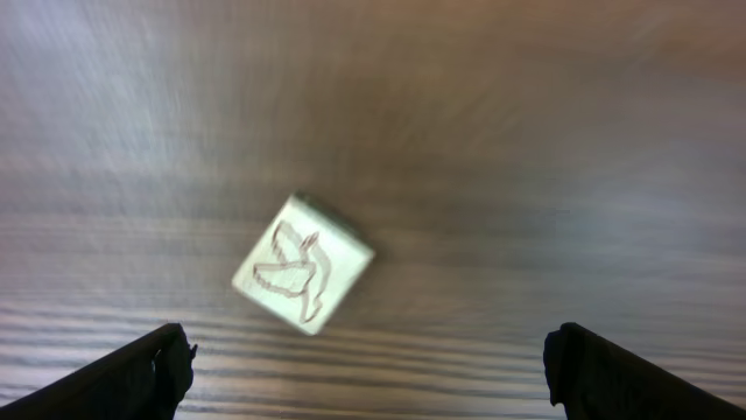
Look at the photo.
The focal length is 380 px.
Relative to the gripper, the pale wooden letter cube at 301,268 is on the left.
